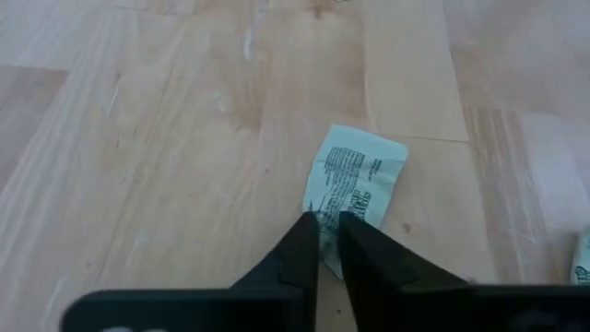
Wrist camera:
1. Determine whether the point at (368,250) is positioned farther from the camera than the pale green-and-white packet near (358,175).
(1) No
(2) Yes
1
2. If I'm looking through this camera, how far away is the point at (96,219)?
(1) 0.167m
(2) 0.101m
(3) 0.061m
2
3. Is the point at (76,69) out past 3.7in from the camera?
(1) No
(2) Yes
2
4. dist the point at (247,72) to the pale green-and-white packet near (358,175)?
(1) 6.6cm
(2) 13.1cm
1
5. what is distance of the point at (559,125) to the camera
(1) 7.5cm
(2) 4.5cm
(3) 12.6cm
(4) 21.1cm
3
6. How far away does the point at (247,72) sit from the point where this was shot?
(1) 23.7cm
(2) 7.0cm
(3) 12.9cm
3
